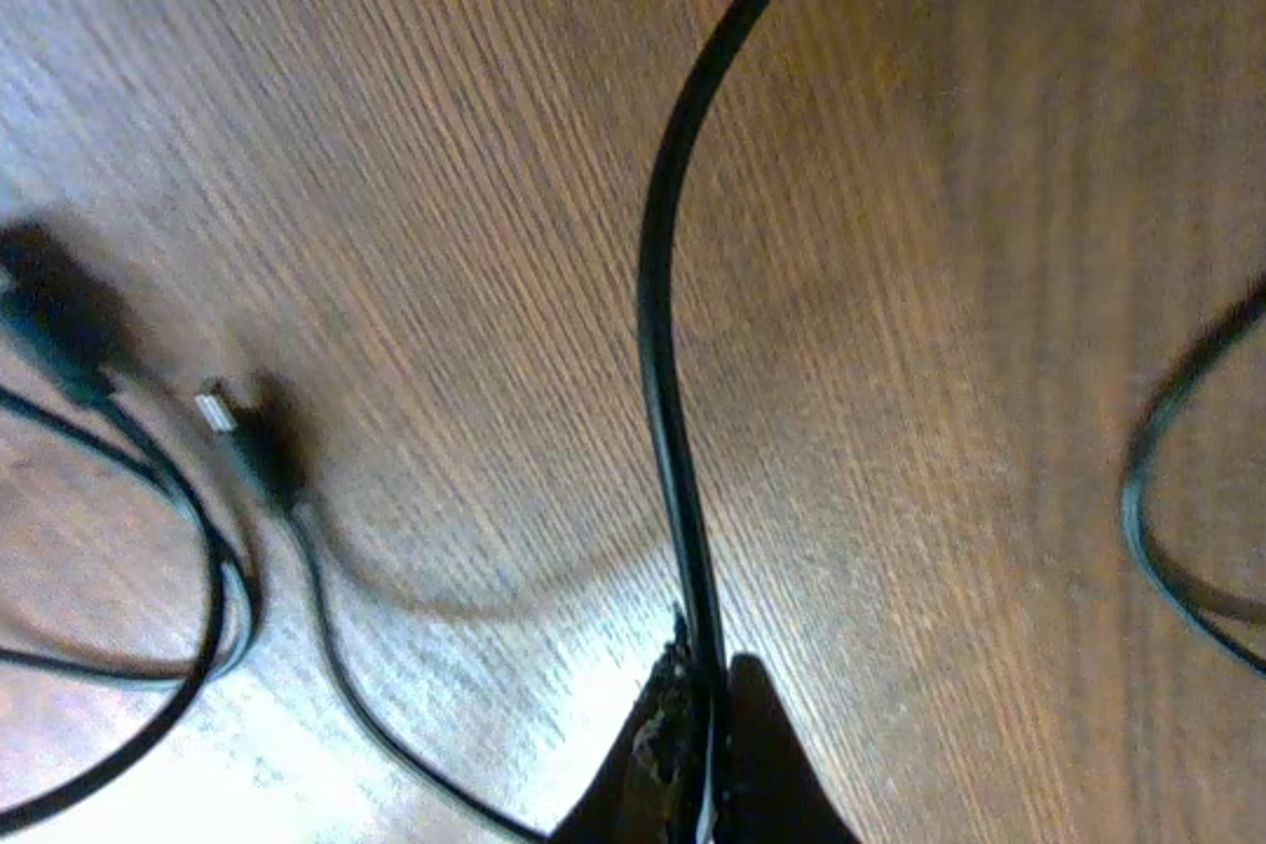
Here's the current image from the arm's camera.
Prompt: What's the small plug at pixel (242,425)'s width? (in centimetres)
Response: 1.0 centimetres wide.

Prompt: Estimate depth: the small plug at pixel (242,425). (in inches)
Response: About 5.6 inches from the camera.

